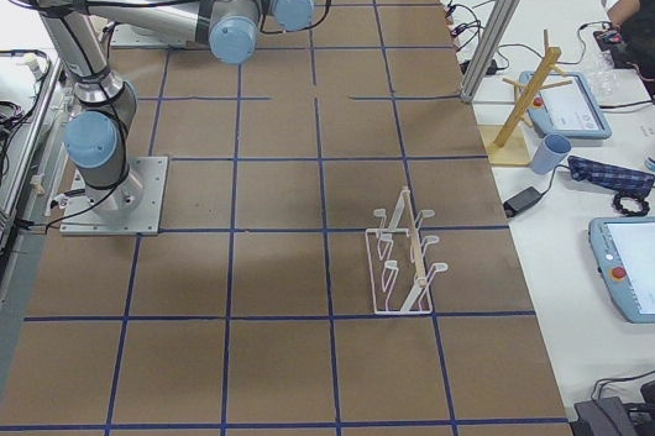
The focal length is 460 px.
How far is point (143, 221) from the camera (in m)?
1.181
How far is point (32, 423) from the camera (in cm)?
95.1
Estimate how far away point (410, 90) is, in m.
1.438
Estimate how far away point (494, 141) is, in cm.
140.5
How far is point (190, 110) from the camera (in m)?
1.392
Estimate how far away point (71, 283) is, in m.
1.111
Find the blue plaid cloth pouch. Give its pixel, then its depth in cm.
(604, 174), 130.7 cm
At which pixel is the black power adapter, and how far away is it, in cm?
(523, 199), 129.2 cm
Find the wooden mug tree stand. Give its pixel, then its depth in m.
(509, 146), 1.396 m
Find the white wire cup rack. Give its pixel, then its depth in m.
(402, 274), 1.114 m
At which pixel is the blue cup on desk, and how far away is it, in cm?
(554, 147), 130.9 cm
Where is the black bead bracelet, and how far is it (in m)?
(617, 204), 1.308 m
